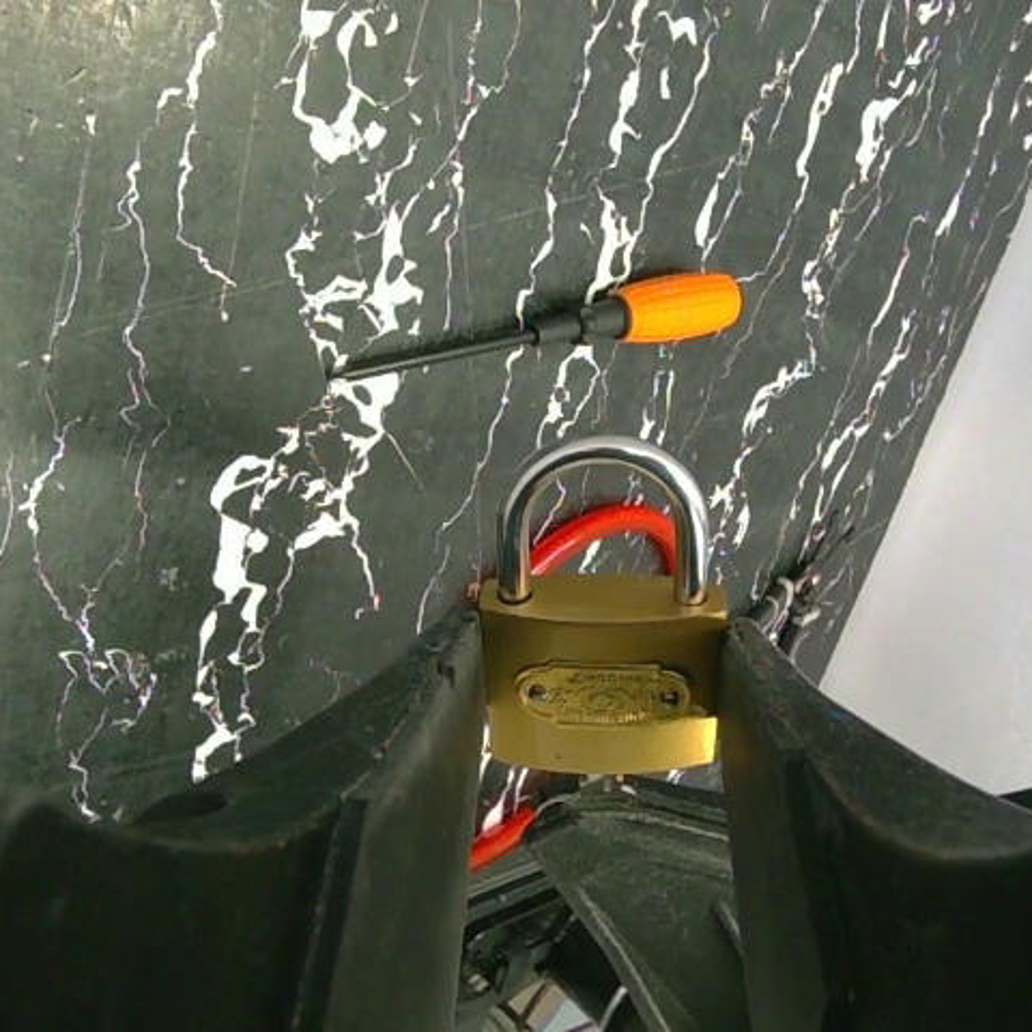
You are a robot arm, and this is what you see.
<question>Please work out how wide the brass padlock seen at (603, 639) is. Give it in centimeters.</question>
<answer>3.6 centimeters</answer>
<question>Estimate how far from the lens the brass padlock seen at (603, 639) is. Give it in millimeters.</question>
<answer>133 millimeters</answer>
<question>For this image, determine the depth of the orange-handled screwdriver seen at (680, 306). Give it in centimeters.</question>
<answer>37.8 centimeters</answer>
